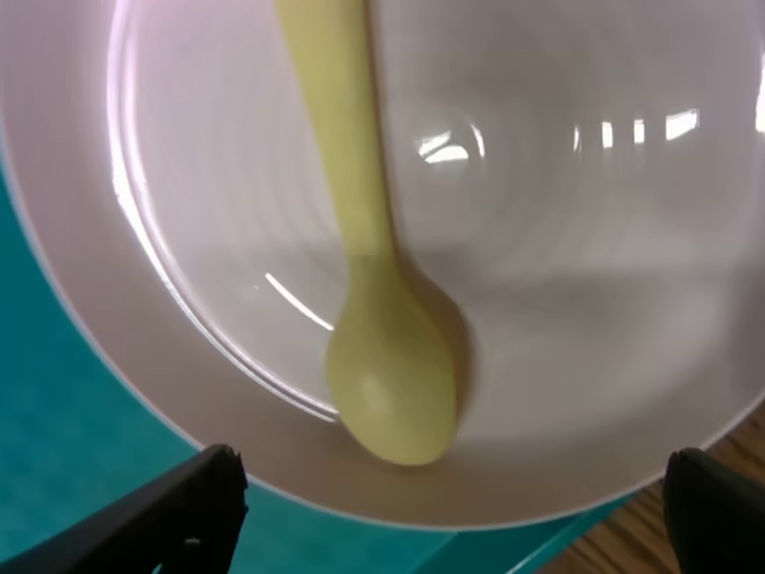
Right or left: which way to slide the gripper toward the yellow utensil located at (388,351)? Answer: left
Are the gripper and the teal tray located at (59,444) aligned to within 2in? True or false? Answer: false
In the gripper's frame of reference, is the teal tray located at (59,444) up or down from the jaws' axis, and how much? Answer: down 2.0in
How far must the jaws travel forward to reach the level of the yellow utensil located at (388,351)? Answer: roughly 1.7in
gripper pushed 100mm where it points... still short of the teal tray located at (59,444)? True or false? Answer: false
